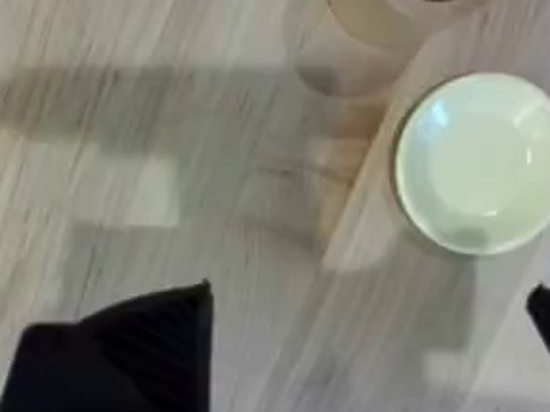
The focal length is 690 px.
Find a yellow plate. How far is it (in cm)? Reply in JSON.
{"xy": [484, 161], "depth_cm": 31.3}
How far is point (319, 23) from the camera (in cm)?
30.5
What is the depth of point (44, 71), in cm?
30.1
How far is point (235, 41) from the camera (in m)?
0.30
